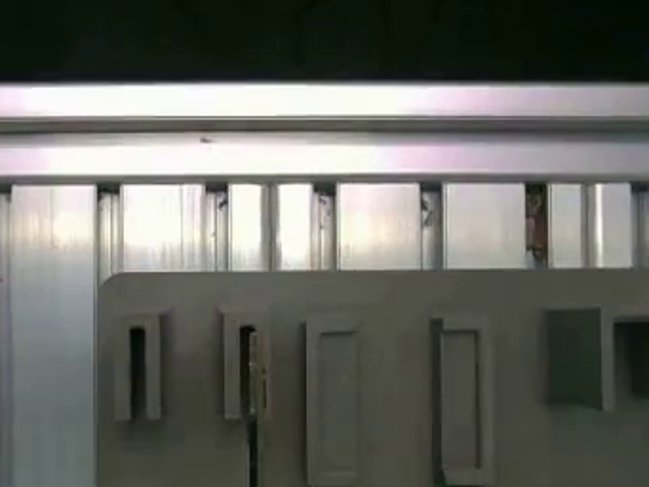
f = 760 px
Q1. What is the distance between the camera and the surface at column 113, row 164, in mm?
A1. 274 millimeters

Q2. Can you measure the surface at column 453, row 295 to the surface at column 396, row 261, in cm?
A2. 2.4 centimeters

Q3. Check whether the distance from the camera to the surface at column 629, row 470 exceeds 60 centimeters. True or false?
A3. false

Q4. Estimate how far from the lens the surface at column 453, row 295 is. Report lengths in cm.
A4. 28.2 centimeters

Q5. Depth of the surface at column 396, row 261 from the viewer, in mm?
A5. 286 millimeters

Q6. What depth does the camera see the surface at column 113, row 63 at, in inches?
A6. 43.5 inches

